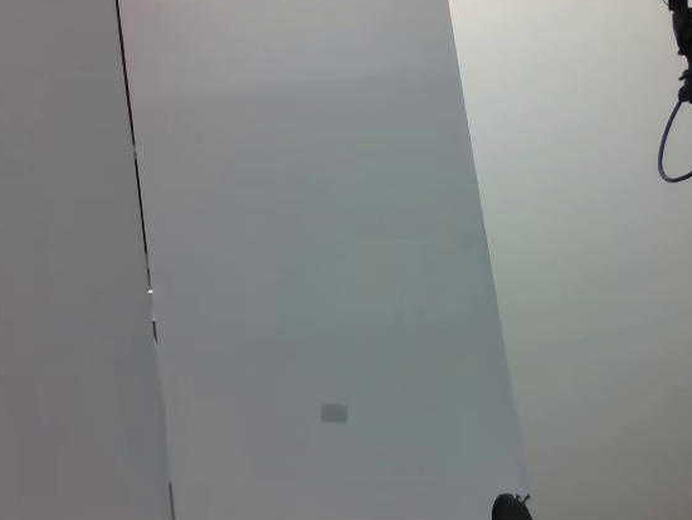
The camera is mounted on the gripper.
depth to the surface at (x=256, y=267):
89.0cm
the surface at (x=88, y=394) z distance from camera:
72.9cm
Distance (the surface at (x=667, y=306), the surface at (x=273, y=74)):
92.6cm
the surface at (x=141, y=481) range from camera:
80.5cm
